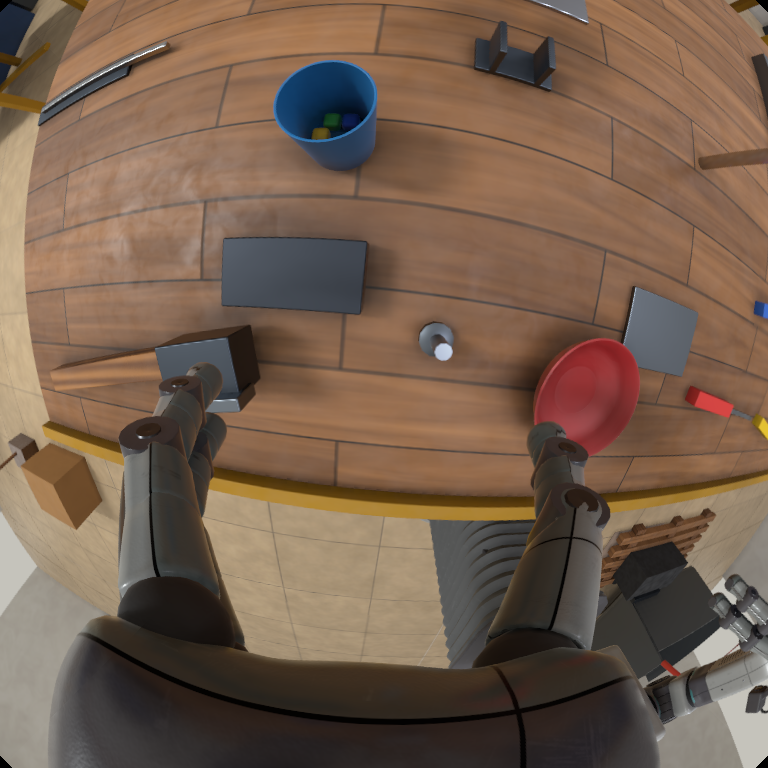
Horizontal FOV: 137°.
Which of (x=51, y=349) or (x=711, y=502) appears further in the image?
(x=711, y=502)

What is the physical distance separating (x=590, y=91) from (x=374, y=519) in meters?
1.706

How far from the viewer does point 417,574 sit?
1719mm

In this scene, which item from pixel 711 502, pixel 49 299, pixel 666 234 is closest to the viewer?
pixel 666 234

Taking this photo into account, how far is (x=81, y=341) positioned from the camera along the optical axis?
0.330m

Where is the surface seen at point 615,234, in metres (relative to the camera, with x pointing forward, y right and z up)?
(0.278, 0.268, 0.173)

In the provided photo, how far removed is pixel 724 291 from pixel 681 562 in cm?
257.1

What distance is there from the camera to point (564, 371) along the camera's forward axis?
33.2 centimetres

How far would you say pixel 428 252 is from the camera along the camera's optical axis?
0.978 feet

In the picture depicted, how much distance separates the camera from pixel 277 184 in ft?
0.890

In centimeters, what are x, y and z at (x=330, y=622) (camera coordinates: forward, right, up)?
(199.8, -41.4, -184.7)

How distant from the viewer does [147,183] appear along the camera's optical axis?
25.9 centimetres

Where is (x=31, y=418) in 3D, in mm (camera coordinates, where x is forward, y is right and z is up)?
(1404, -2738, -268)

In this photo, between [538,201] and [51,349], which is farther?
[51,349]

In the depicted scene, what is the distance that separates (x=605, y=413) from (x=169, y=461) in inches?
17.14

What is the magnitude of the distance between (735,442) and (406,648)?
2.923 metres

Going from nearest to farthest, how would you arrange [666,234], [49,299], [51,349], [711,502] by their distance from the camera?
[666,234]
[49,299]
[51,349]
[711,502]

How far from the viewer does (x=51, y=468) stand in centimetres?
126.7

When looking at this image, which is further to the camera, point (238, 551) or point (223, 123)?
point (238, 551)

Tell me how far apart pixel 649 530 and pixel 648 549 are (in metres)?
0.205

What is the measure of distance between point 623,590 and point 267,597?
264.4cm

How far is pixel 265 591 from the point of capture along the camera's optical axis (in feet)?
6.094

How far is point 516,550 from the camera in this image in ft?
1.998
